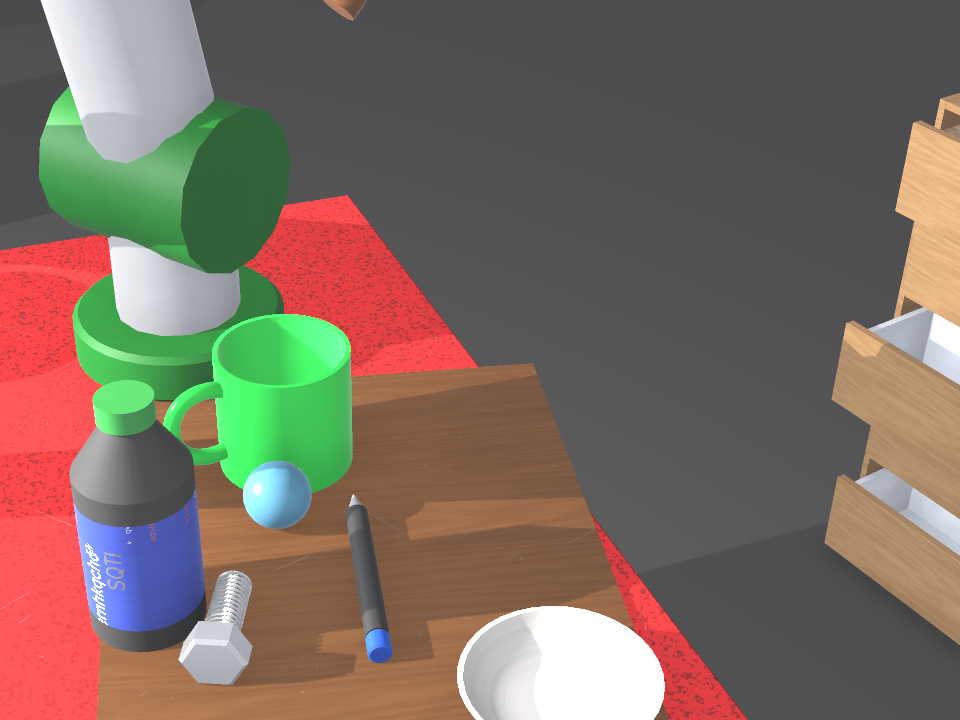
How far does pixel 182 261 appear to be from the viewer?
94.5cm

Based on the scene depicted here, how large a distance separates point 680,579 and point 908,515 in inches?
14.20

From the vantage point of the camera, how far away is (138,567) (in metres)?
0.761

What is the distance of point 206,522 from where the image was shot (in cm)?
88.4

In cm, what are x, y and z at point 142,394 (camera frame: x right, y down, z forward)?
(-16.8, 1.7, 74.3)

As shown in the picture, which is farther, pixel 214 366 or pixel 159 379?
pixel 159 379

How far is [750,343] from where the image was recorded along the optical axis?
98.11 inches

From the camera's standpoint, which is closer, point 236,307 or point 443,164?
point 236,307

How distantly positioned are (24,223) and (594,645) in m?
2.208

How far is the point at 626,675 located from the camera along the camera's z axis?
777 millimetres

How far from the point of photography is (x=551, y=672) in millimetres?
783

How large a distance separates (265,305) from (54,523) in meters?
0.222

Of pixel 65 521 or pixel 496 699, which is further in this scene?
pixel 65 521

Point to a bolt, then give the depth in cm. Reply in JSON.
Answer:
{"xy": [220, 634], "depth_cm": 76.1}

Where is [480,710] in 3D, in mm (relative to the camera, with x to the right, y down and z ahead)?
(0, 175, 747)

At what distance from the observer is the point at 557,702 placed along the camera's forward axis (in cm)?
76.5

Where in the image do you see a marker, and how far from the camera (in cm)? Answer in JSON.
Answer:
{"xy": [368, 583], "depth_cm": 82.4}

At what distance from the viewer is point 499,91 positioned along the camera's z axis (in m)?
3.359

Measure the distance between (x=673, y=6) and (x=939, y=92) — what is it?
0.765 meters
